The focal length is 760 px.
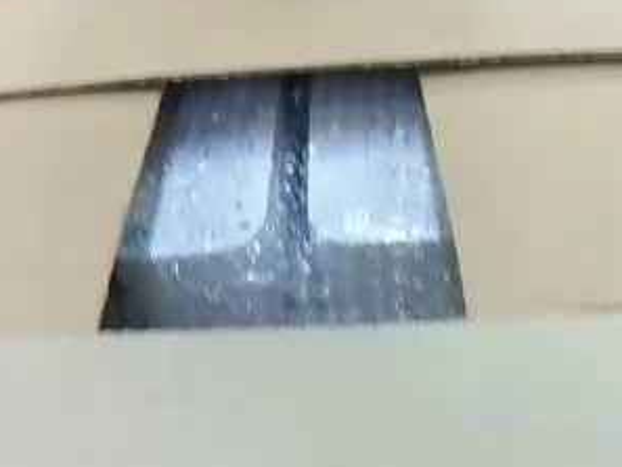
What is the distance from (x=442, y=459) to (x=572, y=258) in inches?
3.99

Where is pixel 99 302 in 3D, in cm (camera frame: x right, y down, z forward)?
(-6.3, 2.0, 22.1)

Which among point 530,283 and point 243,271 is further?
point 243,271

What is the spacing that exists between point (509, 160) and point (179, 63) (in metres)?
0.136

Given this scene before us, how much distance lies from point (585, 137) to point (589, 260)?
0.060 meters

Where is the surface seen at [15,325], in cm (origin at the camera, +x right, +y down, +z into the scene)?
(-8.9, 2.7, 21.5)

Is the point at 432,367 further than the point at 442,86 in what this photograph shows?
No

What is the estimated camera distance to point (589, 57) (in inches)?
11.50

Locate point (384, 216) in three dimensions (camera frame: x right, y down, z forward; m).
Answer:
(0.027, -0.006, 0.282)

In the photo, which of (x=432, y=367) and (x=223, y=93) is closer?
(x=432, y=367)

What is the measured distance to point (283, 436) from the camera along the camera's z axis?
155 mm

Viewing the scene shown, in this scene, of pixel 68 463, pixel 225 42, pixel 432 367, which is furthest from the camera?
pixel 225 42

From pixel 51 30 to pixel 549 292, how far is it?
0.818 ft

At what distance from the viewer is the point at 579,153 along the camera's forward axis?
0.834 feet

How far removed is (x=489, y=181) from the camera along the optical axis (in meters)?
0.249

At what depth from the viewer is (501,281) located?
0.219 meters

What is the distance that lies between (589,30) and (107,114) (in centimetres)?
20.1

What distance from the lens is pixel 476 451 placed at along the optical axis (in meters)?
0.145

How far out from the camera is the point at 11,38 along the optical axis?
332mm

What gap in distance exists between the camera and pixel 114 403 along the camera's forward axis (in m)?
0.172

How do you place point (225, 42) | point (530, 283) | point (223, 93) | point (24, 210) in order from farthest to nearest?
point (223, 93) > point (225, 42) > point (24, 210) > point (530, 283)

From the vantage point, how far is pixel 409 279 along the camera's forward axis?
0.889 ft

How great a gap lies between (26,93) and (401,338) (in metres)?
0.197
